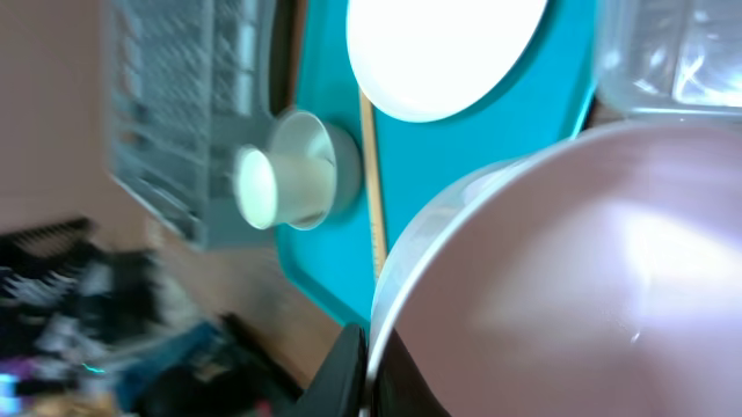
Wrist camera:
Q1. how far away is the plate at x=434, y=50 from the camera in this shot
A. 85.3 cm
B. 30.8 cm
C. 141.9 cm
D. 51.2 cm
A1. B.

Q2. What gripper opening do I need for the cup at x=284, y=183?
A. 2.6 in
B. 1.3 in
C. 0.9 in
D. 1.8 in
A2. A.

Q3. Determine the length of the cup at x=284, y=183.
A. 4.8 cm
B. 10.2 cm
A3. B.

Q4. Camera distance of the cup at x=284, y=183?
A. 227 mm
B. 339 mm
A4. B.

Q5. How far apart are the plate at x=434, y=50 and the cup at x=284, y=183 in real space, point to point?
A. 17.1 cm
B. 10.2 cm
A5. A.

